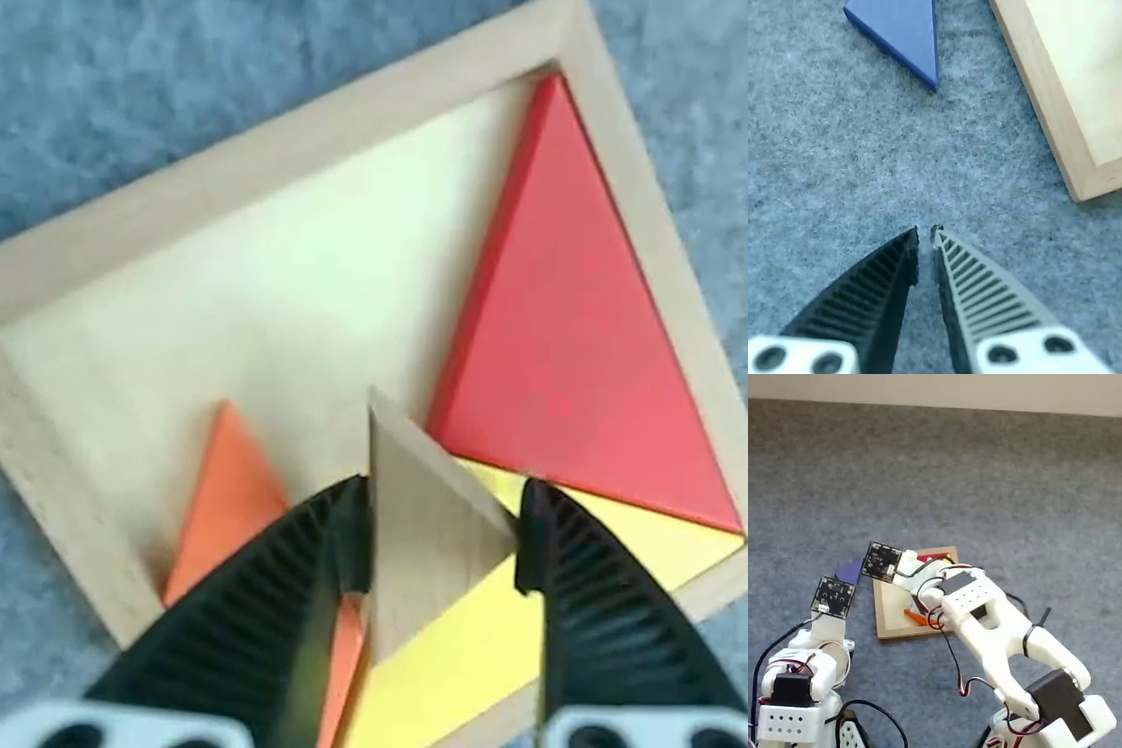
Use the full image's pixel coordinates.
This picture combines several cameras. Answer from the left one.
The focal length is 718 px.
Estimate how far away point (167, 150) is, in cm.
12.0
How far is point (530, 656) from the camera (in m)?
0.14
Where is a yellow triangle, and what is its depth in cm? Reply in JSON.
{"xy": [449, 661], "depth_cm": 13.2}
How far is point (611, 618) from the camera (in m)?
0.09
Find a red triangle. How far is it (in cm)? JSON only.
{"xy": [576, 350], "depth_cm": 13.1}
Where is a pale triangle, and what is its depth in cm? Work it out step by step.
Location: (425, 541)
Edges: (376, 527), (513, 525)
Apparent span = √((513 - 376)² + (527 - 525)²) = 137 px
Physical span ≈ 2.1 cm
Depth = focal length · physical span / apparent span = 718 · 2.1 / 137 = 11.0 cm
